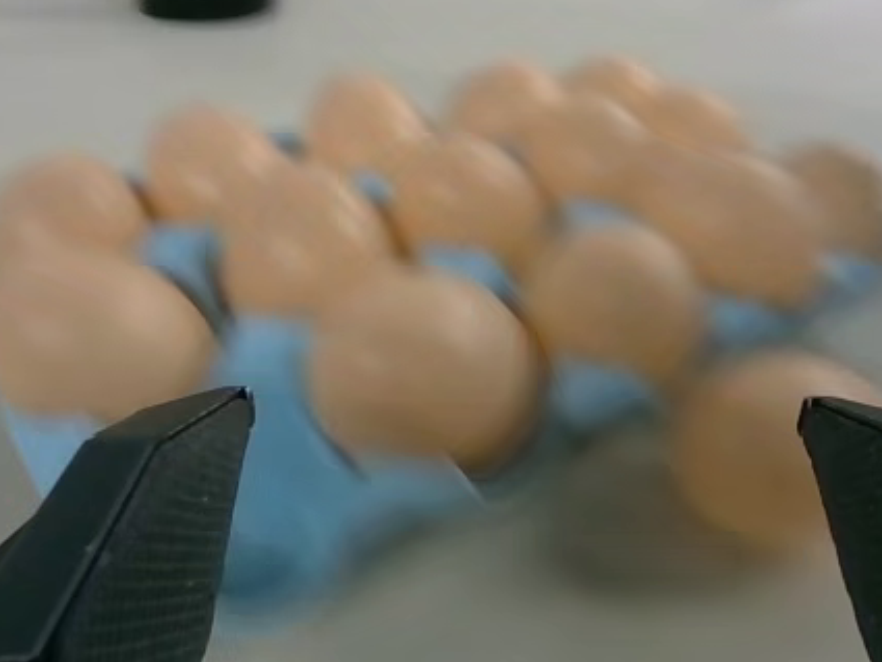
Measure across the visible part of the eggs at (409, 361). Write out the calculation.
Actual size ≈ 4.7 cm
Edge pixels: (310, 352), (541, 374)
Size in pixels = √((541 − 310)² + (374 − 352)²) = 232 px
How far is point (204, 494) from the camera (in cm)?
8.5
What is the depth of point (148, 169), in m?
0.21
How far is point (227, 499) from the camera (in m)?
0.09
